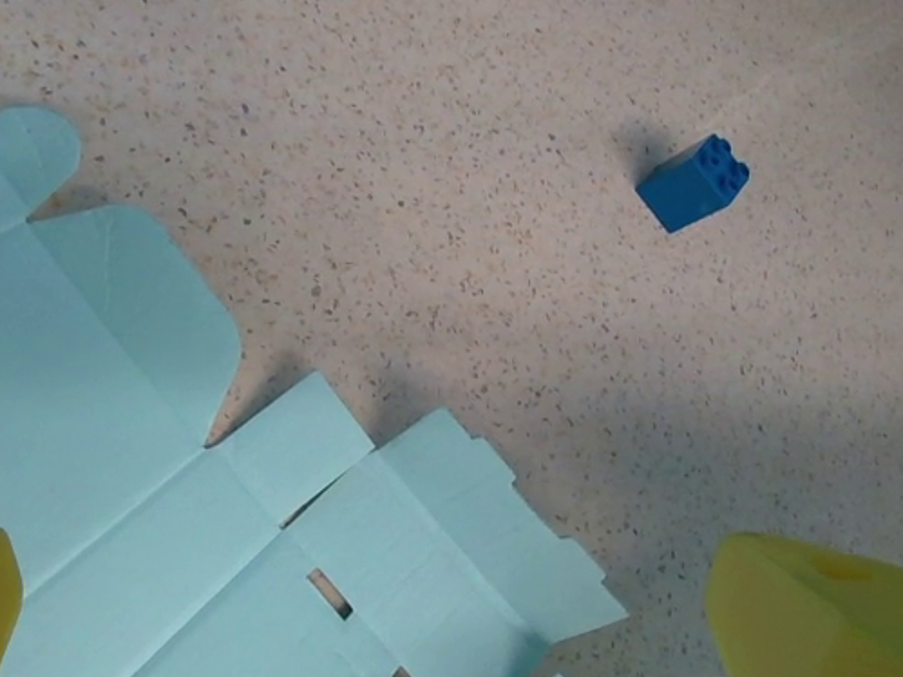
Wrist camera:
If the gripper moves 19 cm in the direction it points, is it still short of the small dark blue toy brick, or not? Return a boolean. true
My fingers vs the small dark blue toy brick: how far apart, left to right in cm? right 17.5
